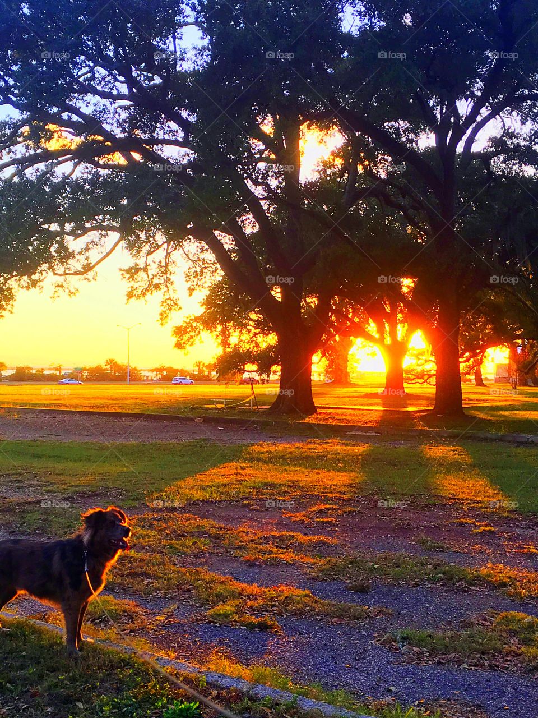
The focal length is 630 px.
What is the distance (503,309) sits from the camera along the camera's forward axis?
1226 inches

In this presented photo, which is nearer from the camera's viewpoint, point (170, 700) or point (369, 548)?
point (170, 700)

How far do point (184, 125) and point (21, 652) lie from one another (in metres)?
20.2

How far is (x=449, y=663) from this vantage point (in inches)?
183

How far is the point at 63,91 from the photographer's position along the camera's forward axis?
20094 mm

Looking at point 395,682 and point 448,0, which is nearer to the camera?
point 395,682

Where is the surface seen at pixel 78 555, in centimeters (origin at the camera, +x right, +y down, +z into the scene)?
(-146, 151, 488)

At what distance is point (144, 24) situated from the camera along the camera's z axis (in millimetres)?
19953

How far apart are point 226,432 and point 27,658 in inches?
686

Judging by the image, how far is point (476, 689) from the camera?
424 centimetres

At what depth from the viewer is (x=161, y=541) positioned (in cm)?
784

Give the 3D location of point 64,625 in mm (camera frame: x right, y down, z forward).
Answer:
(-1630, 2122, 5062)

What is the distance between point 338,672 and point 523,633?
66.4 inches

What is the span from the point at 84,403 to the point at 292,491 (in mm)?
25626

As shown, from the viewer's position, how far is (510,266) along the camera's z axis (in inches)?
951

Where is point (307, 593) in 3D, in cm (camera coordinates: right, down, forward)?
(37, 224, 605)

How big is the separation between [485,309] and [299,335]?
10737 millimetres

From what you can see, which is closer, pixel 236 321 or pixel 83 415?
pixel 83 415

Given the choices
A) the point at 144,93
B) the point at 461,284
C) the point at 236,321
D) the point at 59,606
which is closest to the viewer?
the point at 59,606

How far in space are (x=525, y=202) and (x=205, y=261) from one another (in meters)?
14.3

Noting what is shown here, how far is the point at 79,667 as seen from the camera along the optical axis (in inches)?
172

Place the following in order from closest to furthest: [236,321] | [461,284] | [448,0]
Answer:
[448,0] → [461,284] → [236,321]

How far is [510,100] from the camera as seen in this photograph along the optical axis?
2169 centimetres
